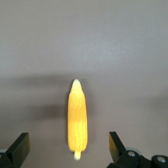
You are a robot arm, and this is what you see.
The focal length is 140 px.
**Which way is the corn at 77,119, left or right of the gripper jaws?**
Right.

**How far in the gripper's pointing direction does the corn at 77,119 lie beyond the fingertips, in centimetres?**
Approximately 14.6cm.

